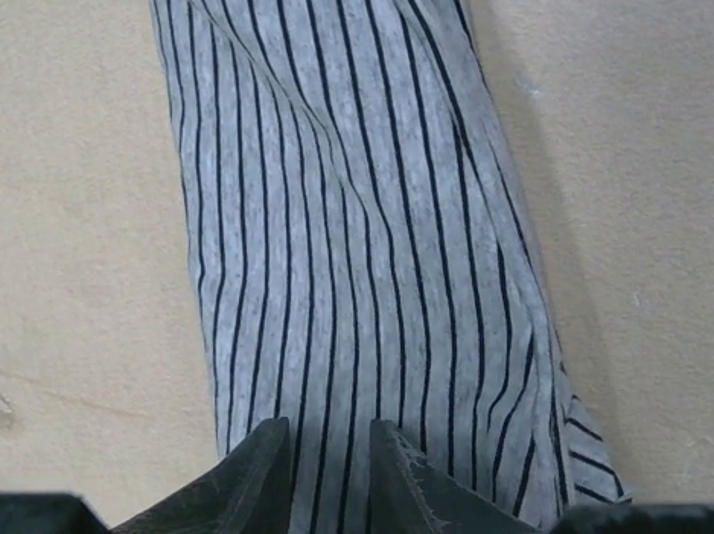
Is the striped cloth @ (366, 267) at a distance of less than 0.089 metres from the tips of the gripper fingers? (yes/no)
yes

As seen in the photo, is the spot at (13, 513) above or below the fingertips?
below

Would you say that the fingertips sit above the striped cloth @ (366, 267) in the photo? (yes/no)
no

